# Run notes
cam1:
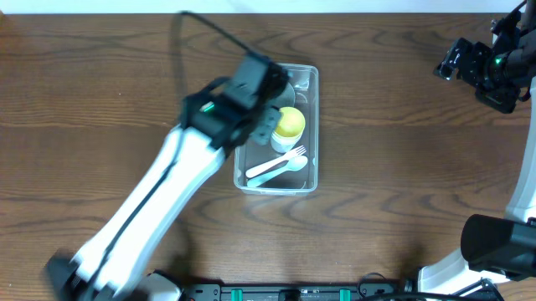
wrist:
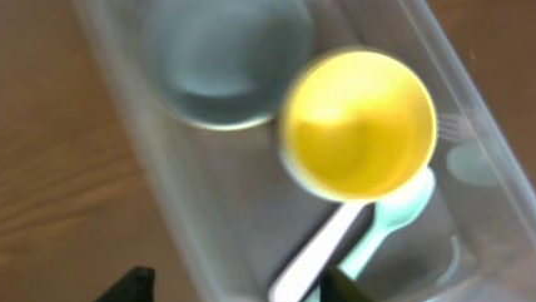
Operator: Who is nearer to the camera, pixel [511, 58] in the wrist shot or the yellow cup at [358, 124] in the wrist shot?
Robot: Looking at pixel [511, 58] in the wrist shot and the yellow cup at [358, 124] in the wrist shot, what sits nearer the lens is the yellow cup at [358, 124] in the wrist shot.
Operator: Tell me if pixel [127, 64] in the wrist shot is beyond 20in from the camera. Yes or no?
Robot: no
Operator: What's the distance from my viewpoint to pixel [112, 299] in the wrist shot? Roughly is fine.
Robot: The distance between the lens and pixel [112, 299] in the wrist shot is 3in.
